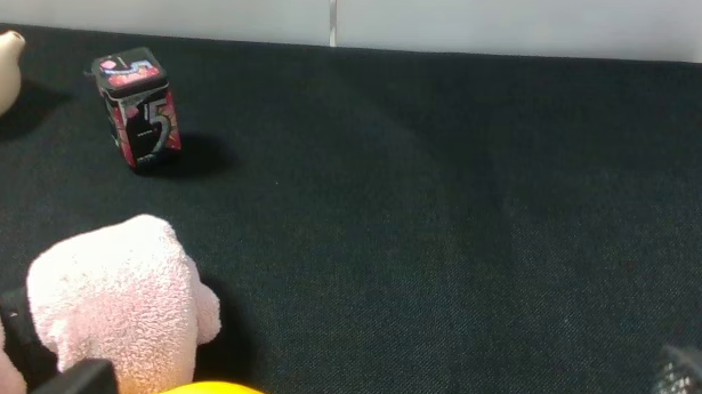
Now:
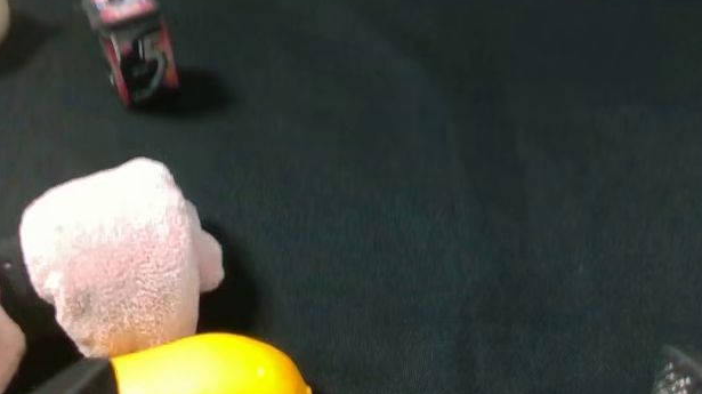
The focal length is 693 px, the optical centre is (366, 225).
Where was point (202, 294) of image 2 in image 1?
[199, 344]
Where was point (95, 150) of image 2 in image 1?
[99, 208]
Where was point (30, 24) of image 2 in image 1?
[39, 91]
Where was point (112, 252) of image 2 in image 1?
[114, 302]
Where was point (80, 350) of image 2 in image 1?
out of view
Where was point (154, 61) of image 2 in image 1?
[159, 125]
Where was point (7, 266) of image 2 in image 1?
[13, 315]
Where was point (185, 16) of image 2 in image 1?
[188, 85]
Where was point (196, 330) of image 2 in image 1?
[193, 379]
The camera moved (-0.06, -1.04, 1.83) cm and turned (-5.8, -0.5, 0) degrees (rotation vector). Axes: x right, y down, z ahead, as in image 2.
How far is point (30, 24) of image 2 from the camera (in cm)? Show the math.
Match in image 1: (39, 91)
Lens distortion: small
With the camera's turn undone = (39, 91) rotated by (5.8, 0.5, 0) degrees = (38, 17)
Parallax in x = 38 - 30 = 8 px, too small to triangulate
Depth by eye ≈ 55.4 cm
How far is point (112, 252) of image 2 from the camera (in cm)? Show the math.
Match in image 1: (114, 302)
Lens distortion: small
With the camera's turn undone = (114, 302) rotated by (5.8, 0.5, 0) degrees = (122, 231)
Parallax in y = 231 - 252 = -21 px
Pixels from centre = 231 - 225 = 6 px
Depth = (focal length * move down - pixels from centre * move ahead) / parallax = (693 * (-1.04) - 6 * 1.83) / (-21) = (-720.72 - 10.98) / (-21) = -731.7 / (-21) = 34.8 cm
